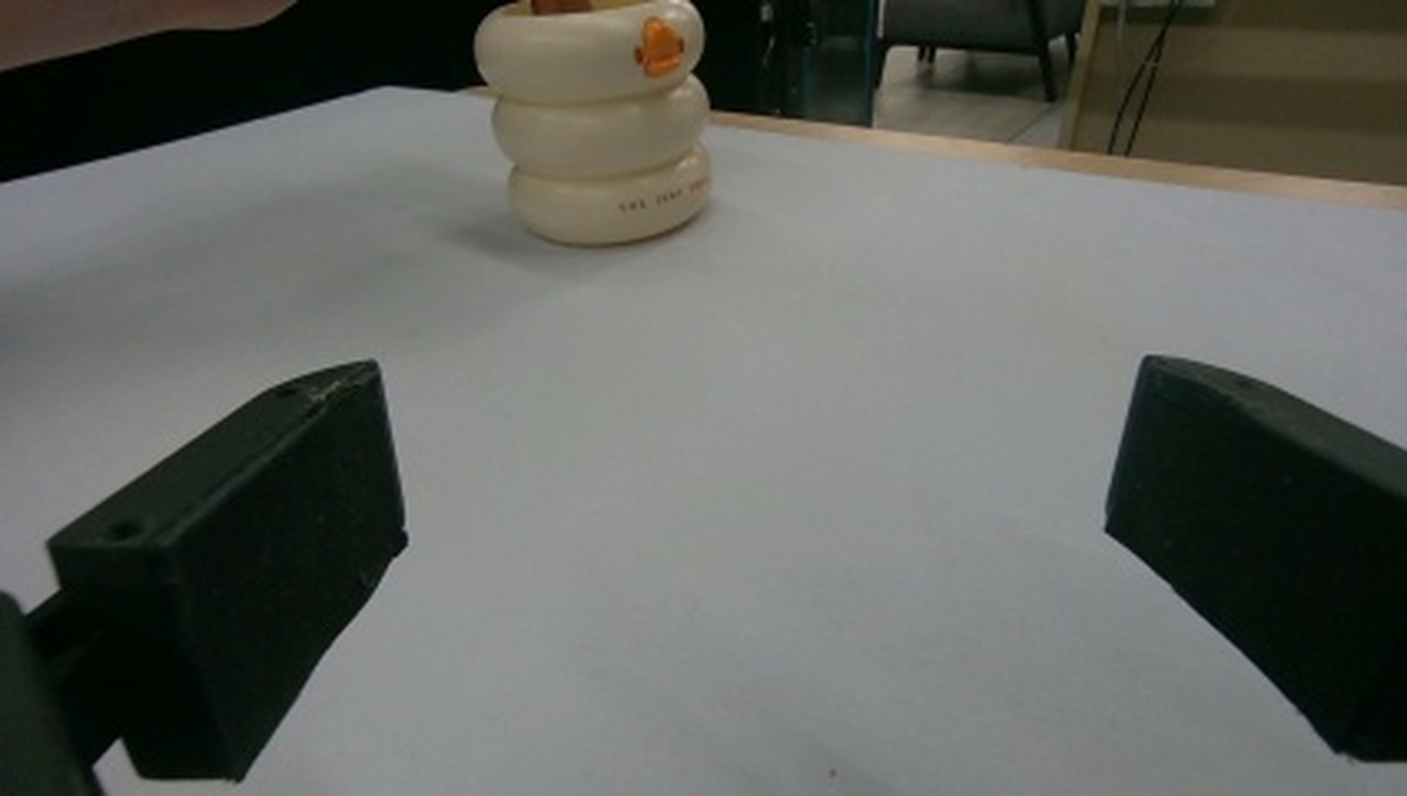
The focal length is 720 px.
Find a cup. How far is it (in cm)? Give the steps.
Pixel: (595, 127)
Endpoints: (492, 126), (704, 116)
Size in the image = √((704 − 492)² + (126 − 116)²) = 212 px
Physical size ≈ 9.6 cm
Depth = focal length × physical size / size in the image = 720 × 9.6 / 212 = 32.6 cm
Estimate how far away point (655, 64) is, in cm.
29.8
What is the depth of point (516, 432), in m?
0.23
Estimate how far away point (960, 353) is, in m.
0.25
